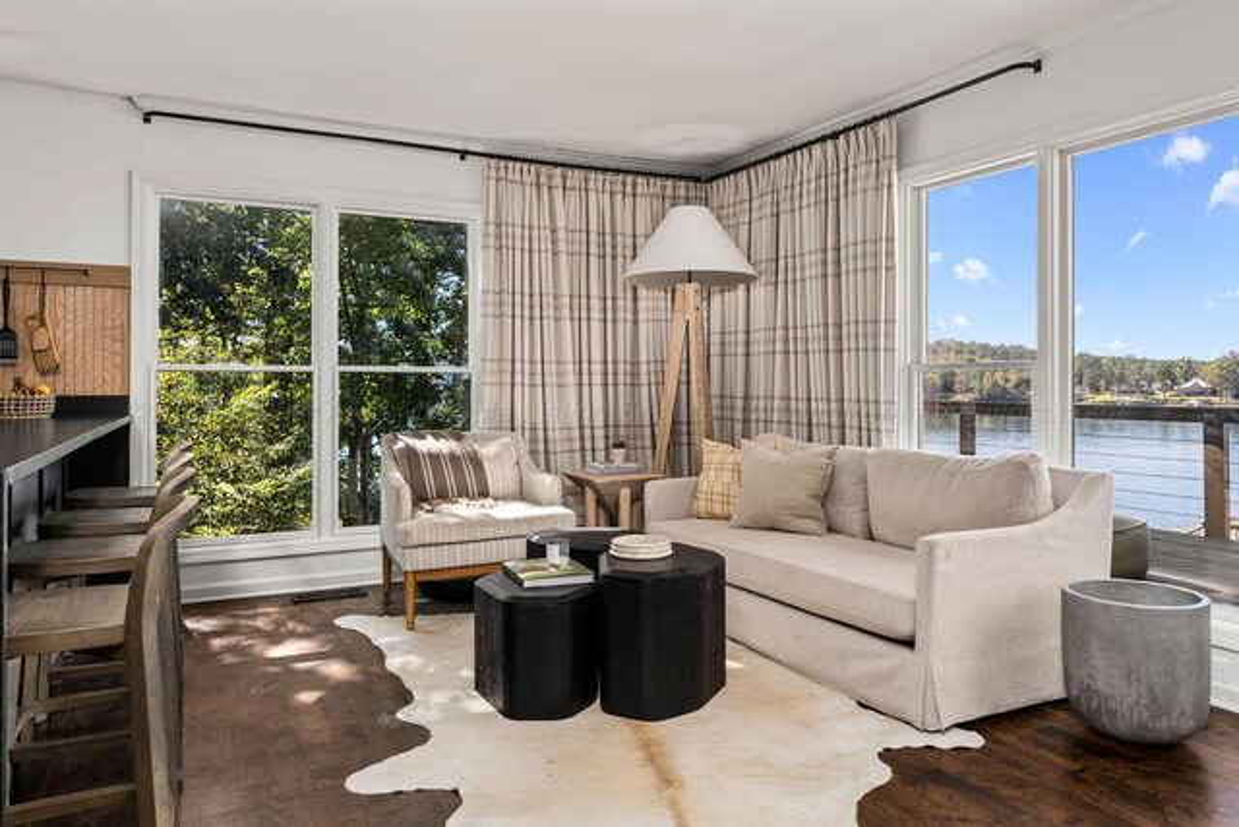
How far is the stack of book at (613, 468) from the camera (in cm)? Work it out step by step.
Opposite edges: (583, 469), (643, 469)
Real size ≈ 34.3 cm
Size in the image = 643 - 583 = 60 px
Focal length ≈ 860 px
Depth = focal length × real size / size in the image = 860 × 34.3 / 60 = 491.6 cm
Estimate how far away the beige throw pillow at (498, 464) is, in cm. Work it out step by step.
Opposite edges: (494, 438), (511, 499)
Real size ≈ 34.4 cm
Size in the image = √((511 - 494)² + (499 - 438)²) = 63 px
Depth = focal length × real size / size in the image = 860 × 34.4 / 63 = 469.6 cm
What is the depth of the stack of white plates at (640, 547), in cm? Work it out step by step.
Opposite edges: (608, 547), (673, 547)
Real size ≈ 23.4 cm
Size in the image = 673 - 608 = 65 px
Depth = focal length × real size / size in the image = 860 × 23.4 / 65 = 309.6 cm
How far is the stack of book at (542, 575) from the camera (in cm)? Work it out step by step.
Opposite edges: (506, 575), (591, 570)
Real size ≈ 30.1 cm
Size in the image = √((591 - 506)² + (575 - 570)²) = 85 px
Depth = focal length × real size / size in the image = 860 × 30.1 / 85 = 304.5 cm
